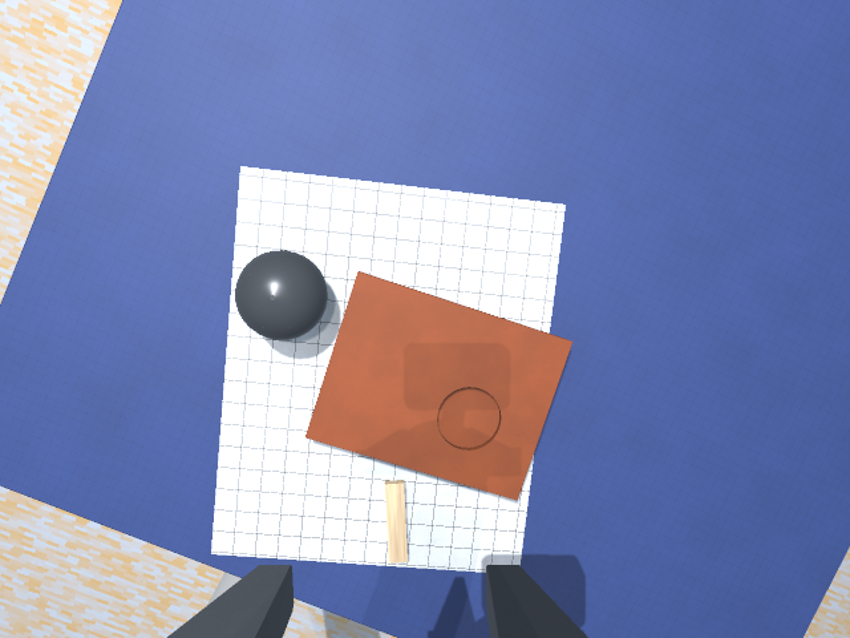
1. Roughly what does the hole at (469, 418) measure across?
5.2 cm
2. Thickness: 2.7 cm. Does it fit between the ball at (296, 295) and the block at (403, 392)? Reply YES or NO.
NO
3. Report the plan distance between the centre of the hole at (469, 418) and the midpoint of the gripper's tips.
8.6 cm
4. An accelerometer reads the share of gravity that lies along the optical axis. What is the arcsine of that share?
84 deg
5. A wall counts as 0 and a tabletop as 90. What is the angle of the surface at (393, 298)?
90 deg
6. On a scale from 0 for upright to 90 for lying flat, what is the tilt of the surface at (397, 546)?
90 deg
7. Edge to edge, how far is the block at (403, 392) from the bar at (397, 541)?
1.8 cm
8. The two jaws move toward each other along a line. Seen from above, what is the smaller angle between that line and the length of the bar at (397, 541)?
89 deg
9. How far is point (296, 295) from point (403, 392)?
11.5 cm
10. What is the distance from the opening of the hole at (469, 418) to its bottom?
0.7 cm
